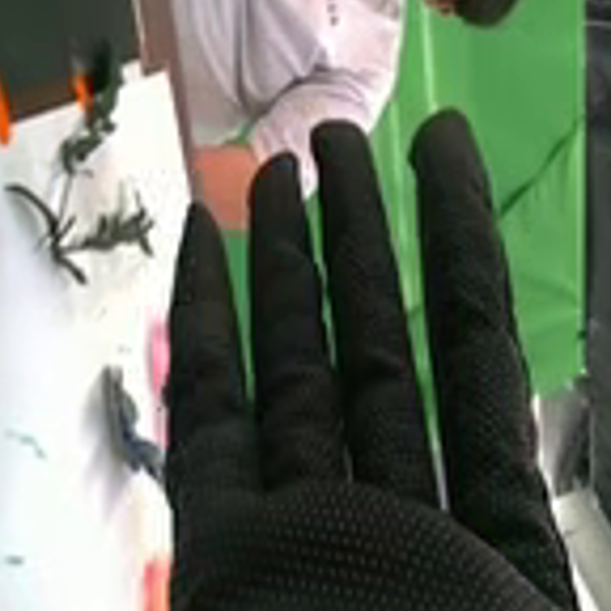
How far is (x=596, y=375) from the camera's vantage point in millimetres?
3066

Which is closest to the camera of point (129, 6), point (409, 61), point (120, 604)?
point (120, 604)

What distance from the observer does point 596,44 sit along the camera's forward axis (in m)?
2.487

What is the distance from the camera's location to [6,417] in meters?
0.185

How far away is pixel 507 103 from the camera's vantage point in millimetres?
1423

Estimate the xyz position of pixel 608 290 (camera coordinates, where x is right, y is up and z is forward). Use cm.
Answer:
(171.0, 4.7, 258.7)

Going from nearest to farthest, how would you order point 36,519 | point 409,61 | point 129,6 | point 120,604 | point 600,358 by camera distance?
point 36,519 → point 120,604 → point 129,6 → point 409,61 → point 600,358

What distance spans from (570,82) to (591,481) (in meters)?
2.623

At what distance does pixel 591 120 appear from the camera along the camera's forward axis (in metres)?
2.595

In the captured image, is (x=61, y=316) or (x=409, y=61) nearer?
(x=61, y=316)

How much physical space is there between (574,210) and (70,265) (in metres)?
1.576

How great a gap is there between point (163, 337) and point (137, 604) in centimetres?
10.4

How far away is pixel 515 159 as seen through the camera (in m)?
1.447

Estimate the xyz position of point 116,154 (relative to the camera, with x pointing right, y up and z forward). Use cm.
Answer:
(-12.0, 5.4, 31.3)

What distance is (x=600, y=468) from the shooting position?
10.534 feet

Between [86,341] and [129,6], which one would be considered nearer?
[86,341]

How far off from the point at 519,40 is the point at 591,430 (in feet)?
8.147

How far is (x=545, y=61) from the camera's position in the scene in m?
1.389

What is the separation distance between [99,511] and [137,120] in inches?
6.86

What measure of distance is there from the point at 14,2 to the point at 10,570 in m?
0.139

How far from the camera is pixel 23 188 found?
8.26 inches

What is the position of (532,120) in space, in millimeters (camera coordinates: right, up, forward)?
(696, 319, 1423)

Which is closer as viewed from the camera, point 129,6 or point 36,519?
point 36,519
